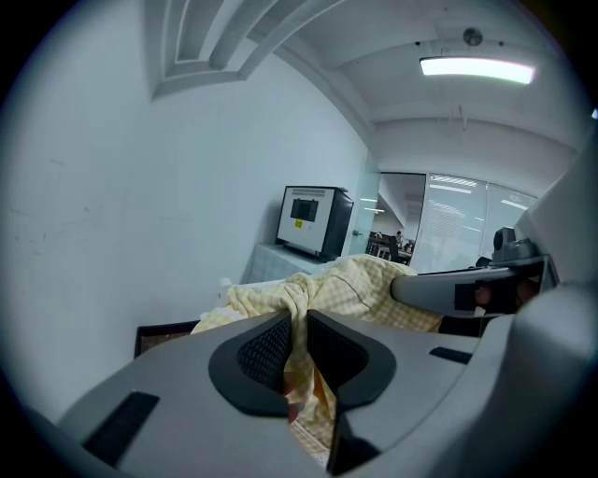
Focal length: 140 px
I'd like the distance from the camera to point x=187, y=207. Tell me briefly.

Point x=187, y=207 appears at a camera distance of 0.74 m.

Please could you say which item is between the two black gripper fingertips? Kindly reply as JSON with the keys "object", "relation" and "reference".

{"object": "yellow and white checked fabric", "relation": "between", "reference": "black gripper fingertips"}

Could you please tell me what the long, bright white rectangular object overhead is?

A ceiling light.

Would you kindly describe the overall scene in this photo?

This is a wide, fisheye view of an indoor room with white walls, taken from just behind a gripper with grey and black jaws. The gripper is at a piece of yellow and white checked fabric, with a boxy machine standing near the wall behind it. Further back, glass panels and a doorway look into another area.

Which is farther from the spot the photo was taken from, the cloth at x=327, y=289 or point x=360, y=192? Answer in a sentence.

Comparing how far the cloth at x=327, y=289 and point x=360, y=192 are from the camera, the farther is point x=360, y=192.

